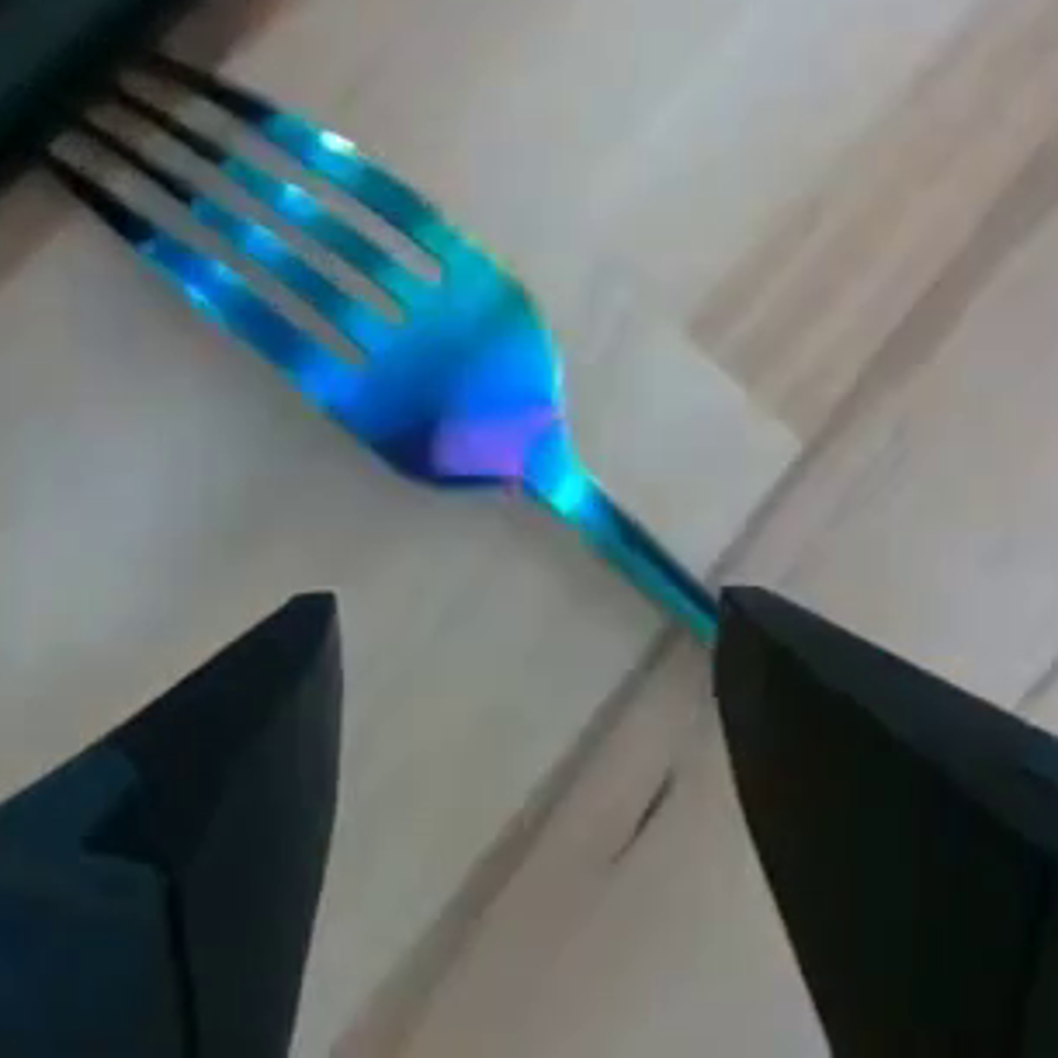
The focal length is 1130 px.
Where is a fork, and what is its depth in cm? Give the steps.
Location: (449, 393)
Edges: (350, 428), (488, 259)
Apparent size = √((488 − 350)² + (428 − 259)²) = 218 px
True size ≈ 2.4 cm
Depth = focal length × true size / apparent size = 1130 × 2.4 / 218 = 12.4 cm
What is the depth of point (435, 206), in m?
0.124
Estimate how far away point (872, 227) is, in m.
0.132
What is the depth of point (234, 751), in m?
0.071
